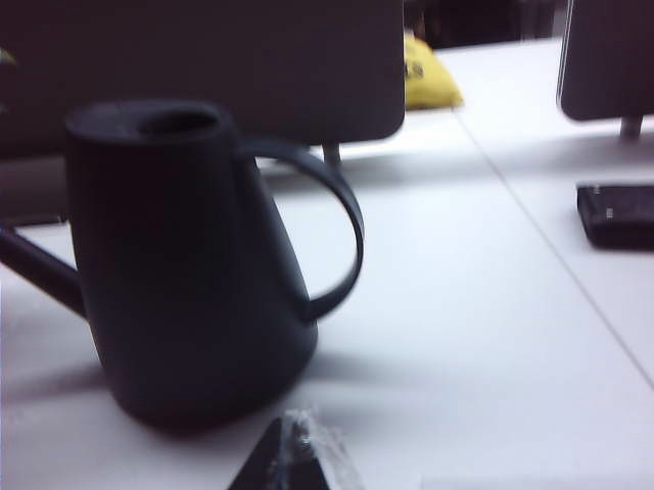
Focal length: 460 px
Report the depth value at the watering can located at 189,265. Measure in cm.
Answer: Approx. 24.6 centimeters
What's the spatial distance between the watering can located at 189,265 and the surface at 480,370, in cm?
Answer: Approx. 19.4 centimeters
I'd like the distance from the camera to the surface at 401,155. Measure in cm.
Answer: Approx. 64.5 centimeters
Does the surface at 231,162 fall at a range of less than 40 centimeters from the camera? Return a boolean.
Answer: True
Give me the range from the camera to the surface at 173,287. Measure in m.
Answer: Approx. 0.249 meters
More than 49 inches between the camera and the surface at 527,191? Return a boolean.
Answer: False
